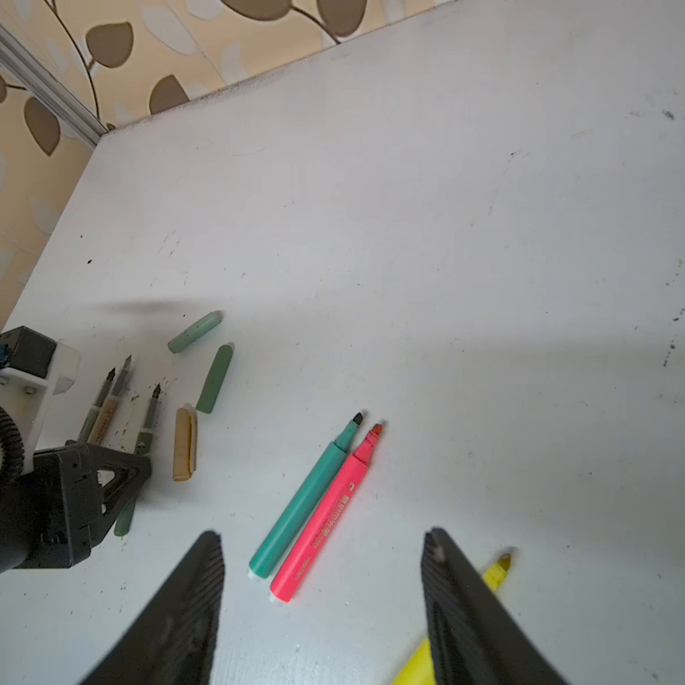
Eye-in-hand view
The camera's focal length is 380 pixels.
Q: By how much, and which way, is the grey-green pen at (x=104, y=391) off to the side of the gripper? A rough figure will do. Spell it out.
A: Left by twenty-three centimetres.
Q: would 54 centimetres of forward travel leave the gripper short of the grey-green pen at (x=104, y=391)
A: No.
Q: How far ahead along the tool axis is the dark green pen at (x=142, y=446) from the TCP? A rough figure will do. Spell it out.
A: Twenty-one centimetres.
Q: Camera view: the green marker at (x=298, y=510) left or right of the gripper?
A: Left.
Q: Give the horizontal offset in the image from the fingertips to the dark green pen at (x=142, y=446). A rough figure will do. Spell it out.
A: Left by sixteen centimetres.
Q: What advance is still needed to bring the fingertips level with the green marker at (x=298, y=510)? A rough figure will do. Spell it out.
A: Twelve centimetres.
